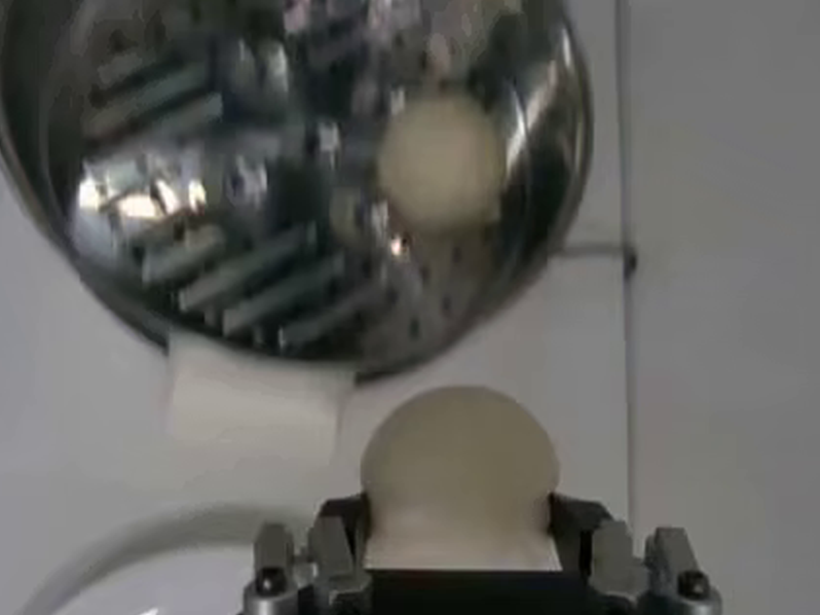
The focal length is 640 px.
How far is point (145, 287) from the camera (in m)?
0.361
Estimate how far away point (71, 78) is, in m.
0.353
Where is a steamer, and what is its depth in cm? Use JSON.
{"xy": [129, 185], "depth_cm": 36.7}
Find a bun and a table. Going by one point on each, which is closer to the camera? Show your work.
Bun: at (456, 466), depth ≈ 22.5 cm
Table: at (815, 290), depth ≈ 65.5 cm
Comparison: 22.5 < 65.5
Closer to the camera: bun
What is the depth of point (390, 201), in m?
0.388
